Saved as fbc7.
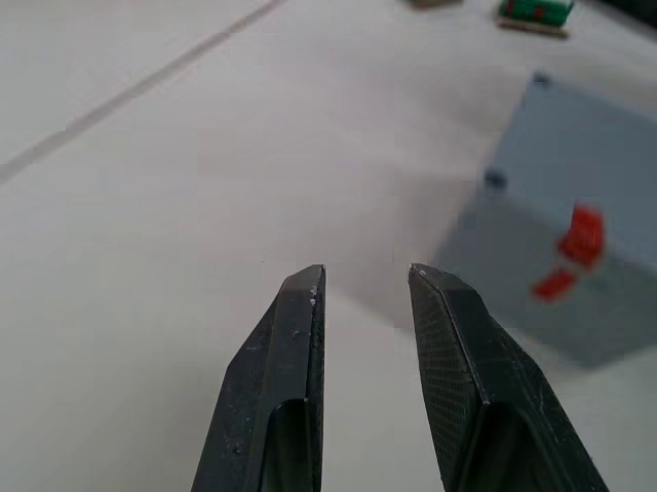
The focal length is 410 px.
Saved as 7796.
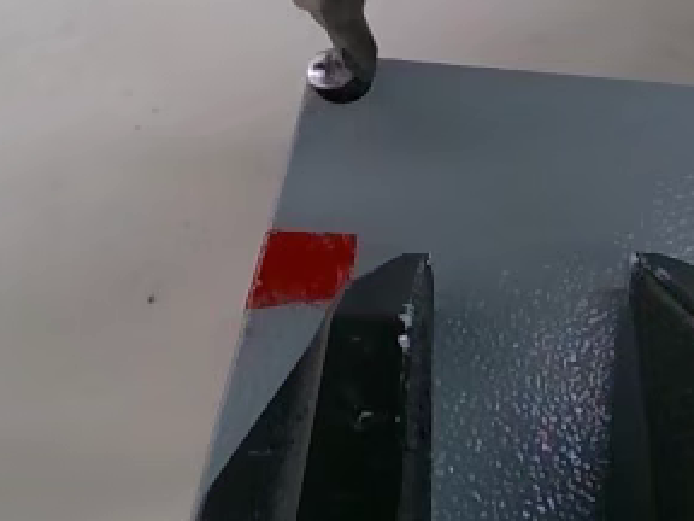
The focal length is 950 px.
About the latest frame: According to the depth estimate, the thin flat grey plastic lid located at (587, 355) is 98 millimetres from the camera.
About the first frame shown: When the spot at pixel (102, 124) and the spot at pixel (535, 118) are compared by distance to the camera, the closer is the spot at pixel (535, 118).
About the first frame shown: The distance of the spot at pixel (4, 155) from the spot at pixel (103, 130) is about 44 millimetres.
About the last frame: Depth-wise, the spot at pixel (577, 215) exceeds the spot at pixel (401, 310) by 24 millimetres.
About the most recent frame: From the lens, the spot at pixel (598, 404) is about 95 millimetres away.
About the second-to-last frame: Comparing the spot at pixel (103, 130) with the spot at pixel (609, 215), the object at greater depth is the spot at pixel (103, 130).
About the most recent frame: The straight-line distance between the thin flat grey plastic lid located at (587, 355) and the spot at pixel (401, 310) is 27 millimetres.
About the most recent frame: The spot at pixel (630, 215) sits 106 millimetres from the camera.
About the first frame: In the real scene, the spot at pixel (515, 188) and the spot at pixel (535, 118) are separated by 44 millimetres, point to point.
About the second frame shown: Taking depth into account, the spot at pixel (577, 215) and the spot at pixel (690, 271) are 17 millimetres apart.
